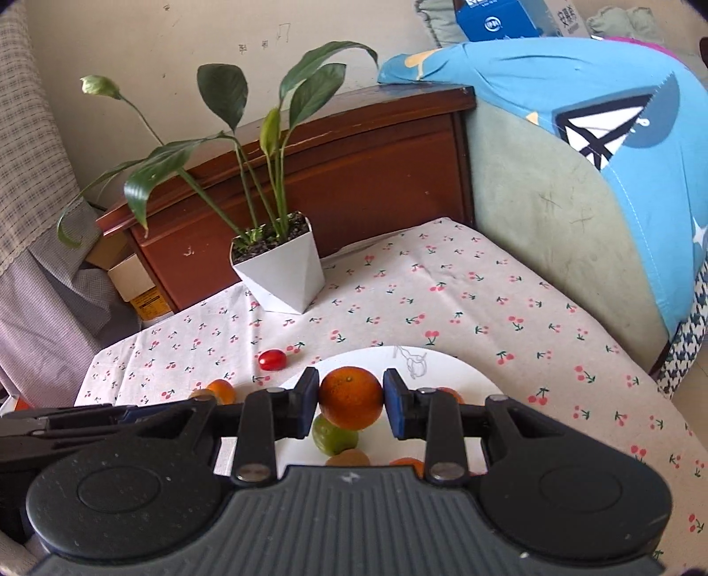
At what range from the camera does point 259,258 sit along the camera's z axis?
12.18 inches

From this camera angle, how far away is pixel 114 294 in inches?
19.95

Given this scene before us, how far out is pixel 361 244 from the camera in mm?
429

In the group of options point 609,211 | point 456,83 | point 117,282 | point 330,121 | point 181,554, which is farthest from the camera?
point 117,282

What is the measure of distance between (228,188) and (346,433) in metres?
0.292

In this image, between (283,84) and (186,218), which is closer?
(283,84)

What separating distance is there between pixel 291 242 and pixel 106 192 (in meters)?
0.686

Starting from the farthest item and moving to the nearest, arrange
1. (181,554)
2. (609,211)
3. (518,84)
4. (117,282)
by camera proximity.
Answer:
1. (117,282)
2. (518,84)
3. (609,211)
4. (181,554)

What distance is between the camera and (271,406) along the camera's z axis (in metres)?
0.086

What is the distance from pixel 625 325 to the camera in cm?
22.4

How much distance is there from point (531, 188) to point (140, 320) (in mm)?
687

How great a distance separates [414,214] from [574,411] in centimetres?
32.1

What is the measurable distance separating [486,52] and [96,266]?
2.292 ft

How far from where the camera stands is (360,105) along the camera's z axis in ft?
1.088

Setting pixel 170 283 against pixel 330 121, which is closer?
pixel 330 121

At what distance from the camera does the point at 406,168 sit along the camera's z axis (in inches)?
15.34

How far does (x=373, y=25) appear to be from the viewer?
0.565 metres

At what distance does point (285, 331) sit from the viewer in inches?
13.44

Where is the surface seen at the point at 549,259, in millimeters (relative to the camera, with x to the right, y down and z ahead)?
(226, -43, 322)

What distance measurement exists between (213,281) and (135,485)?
0.399 metres

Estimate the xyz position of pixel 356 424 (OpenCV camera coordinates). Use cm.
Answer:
(0.3, 5.1, 12.6)

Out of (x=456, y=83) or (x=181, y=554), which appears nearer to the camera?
(x=181, y=554)

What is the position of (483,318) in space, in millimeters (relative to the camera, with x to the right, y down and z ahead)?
(119, 18, 275)
